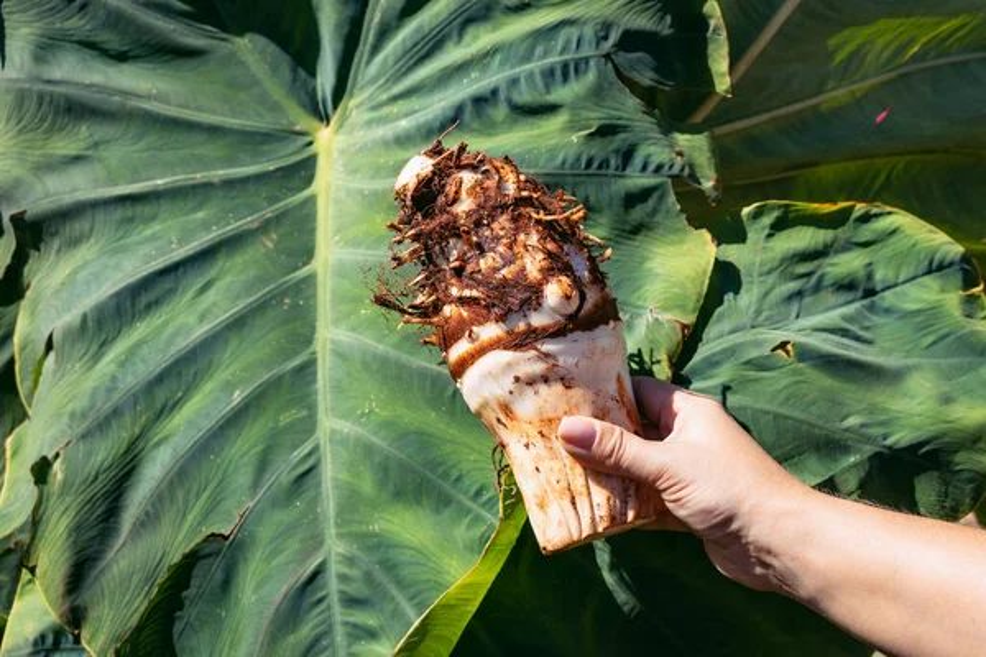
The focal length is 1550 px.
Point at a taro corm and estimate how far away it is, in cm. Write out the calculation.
Location: (518, 326)
Endpoints: (439, 138), (607, 532)
Apparent span = √((607 - 439)² + (532 - 138)²) = 428 px
Physical span ≈ 25.0 cm
Depth = focal length × physical span / apparent span = 1550 × 25.0 / 428 = 90.5 cm
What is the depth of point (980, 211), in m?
1.286
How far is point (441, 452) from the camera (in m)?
1.031
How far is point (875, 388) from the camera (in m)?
1.071
